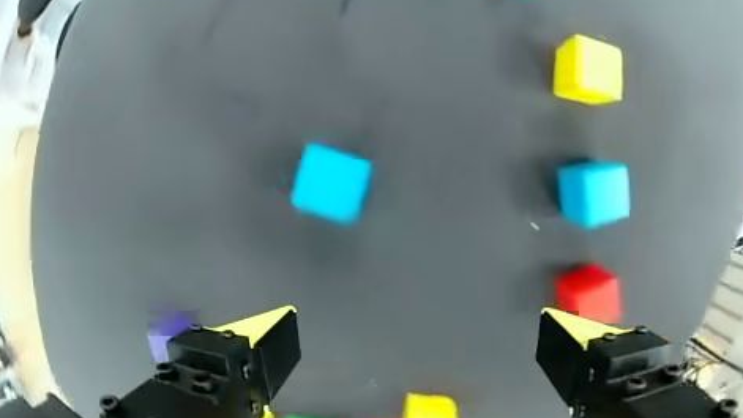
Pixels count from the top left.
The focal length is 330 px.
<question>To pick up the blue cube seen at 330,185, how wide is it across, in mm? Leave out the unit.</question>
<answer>35</answer>
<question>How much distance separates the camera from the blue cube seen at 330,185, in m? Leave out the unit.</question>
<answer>0.154</answer>
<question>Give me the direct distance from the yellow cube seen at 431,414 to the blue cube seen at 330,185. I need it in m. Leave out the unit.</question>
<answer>0.157</answer>
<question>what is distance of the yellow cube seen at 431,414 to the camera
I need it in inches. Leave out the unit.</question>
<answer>7.1</answer>
